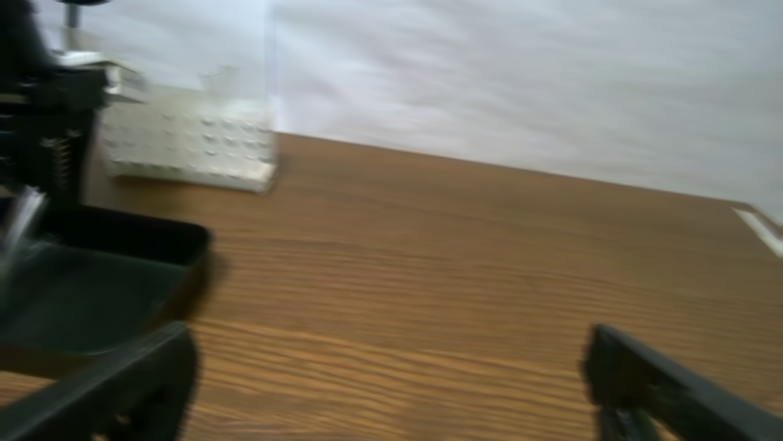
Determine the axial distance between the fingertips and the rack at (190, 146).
about 0.356 m
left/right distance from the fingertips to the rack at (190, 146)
0.229 m left
